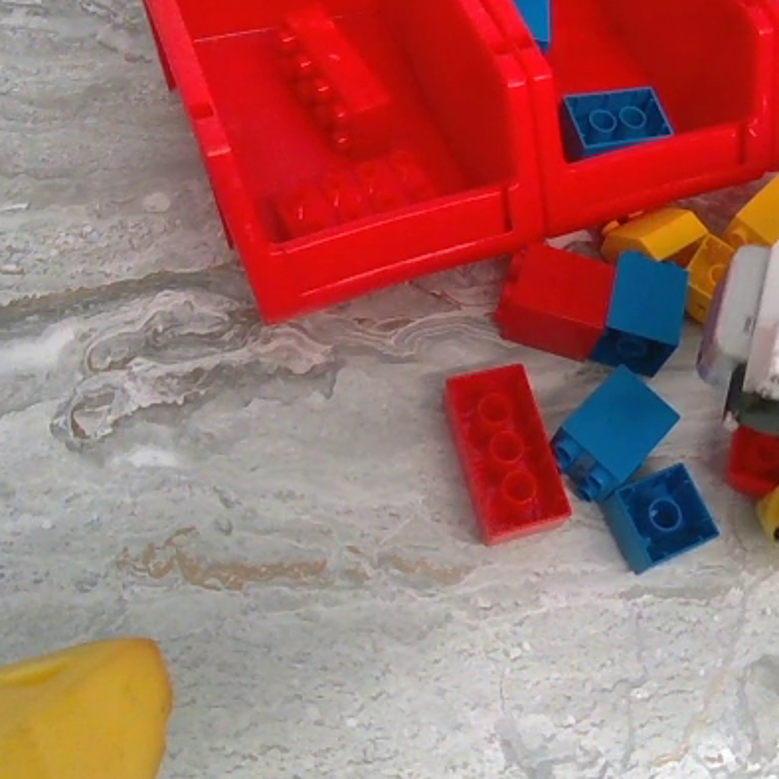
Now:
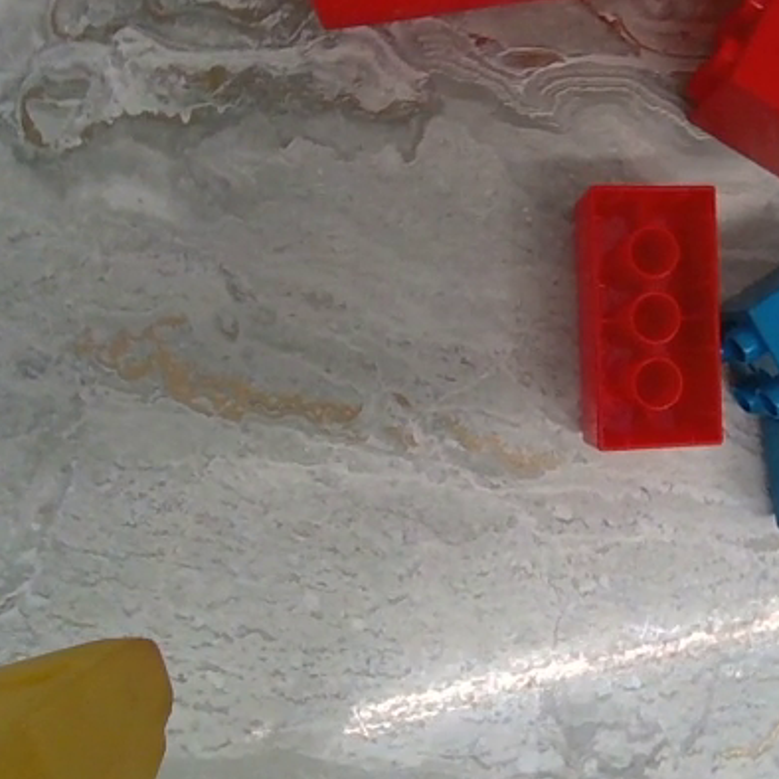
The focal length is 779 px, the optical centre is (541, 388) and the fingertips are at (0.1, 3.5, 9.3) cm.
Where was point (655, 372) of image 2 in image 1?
[516, 480]
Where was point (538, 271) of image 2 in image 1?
[428, 446]
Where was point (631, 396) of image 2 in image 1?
[504, 498]
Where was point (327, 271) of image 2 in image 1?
[287, 476]
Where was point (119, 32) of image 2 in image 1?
[132, 361]
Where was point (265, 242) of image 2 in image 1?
[243, 466]
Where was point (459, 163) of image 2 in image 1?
[362, 392]
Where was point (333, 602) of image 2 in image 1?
[329, 709]
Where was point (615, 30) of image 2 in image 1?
[442, 299]
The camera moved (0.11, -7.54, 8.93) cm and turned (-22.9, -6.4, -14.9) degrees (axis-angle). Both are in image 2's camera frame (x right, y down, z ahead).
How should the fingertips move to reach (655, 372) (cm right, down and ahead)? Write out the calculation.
Match in image 1: (516, 480)
Lens distortion: small
With the camera's turn undone = (516, 480) rotated by (22.9, 6.4, 14.9) degrees = (622, 167)
Parallax in y = 167 − 372 = -205 px
Pixels from centre = 167 − 388 = -221 px
Depth = (focal length × move down − pixels from centre × move ahead) ÷ parallax = (779 × (-7.54) − (-221) × 8.93) ÷ (-205) = (-5873.66 − (-1973.53)) ÷ (-205) = -3900.13 ÷ (-205) = 19.0 cm
Right of the camera = (x − centre x) × depth ÷ focal length = (655 − 541) × 19.0 ÷ 779 = 2.8 cm
Down from the camera = (y − centre y) × depth ÷ focal length = (372 − 388) × 19.0 ÷ 779 = -0.4 cm
From the fingertips = (right, down, depth) − fingertips = (2.8, -0.4, 19.0) − (0.1, 3.5, 9.3) = (2.7, -3.9, 9.7) cm
Between the fingers? no
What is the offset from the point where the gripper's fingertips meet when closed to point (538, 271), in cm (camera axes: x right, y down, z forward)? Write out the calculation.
Match in image 1: (428, 446)
Lens distortion: small
With the camera's turn undone = (428, 446) rotated by (22.9, 6.4, 14.9) degrees = (543, 108)
Parallax in y = 108 − 271 = -163 px
Pixels from centre = 108 − 388 = -280 px
Depth = (focal length × move down − pixels from centre × move ahead) ÷ parallax = (779 × (-7.54) − (-280) × 8.93) ÷ (-163) = (-5873.66 − (-2500.4)) ÷ (-163) = -3373.26 ÷ (-163) = 20.7 cm
Right of the camera = (x − centre x) × depth ÷ focal length = (538 − 541) × 20.7 ÷ 779 = -0.1 cm
Down from the camera = (y − centre y) × depth ÷ focal length = (271 − 388) × 20.7 ÷ 779 = -3.1 cm
From the fingertips = (right, down, depth) − fingertips = (-0.1, -3.1, 20.7) − (0.1, 3.5, 9.3) = (-0.2, -6.6, 11.4) cm
Between the fingers? no
